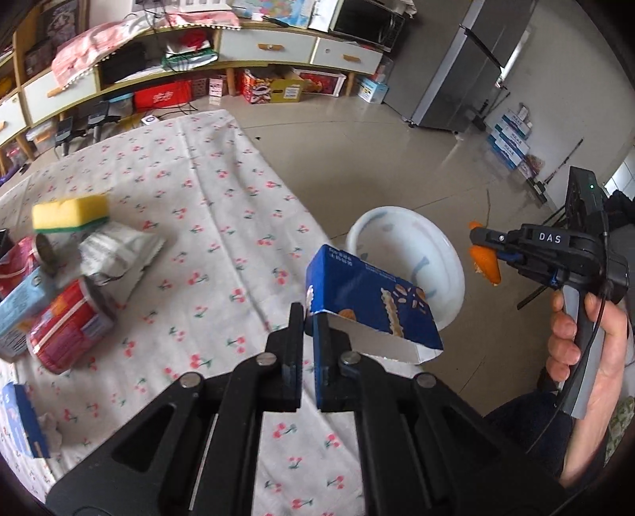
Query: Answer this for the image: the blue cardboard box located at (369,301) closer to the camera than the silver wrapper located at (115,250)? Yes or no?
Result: Yes.
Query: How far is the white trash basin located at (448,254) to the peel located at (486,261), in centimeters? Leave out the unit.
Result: 13.5
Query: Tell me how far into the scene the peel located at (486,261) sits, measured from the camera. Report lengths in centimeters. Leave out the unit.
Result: 20.1
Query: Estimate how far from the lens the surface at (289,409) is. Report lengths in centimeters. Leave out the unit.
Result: 6.6
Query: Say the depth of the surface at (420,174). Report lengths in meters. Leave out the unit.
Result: 1.035
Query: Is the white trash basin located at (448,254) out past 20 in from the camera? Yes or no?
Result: No.
